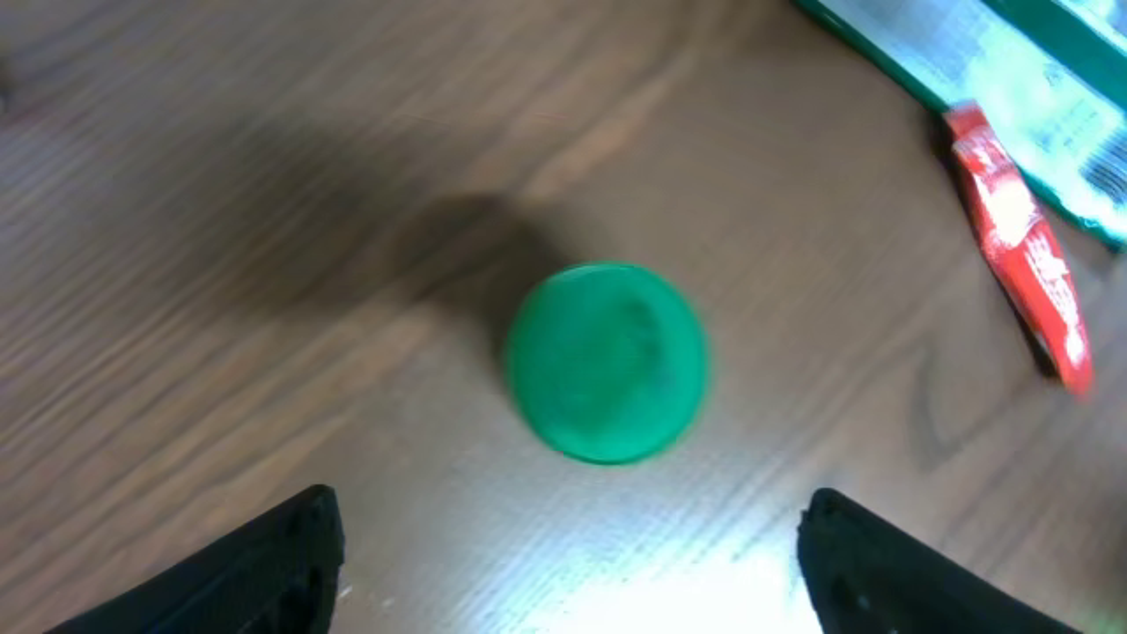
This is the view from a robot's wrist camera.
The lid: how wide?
That'd be about 6.4 centimetres.
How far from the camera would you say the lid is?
That's 17.5 centimetres.
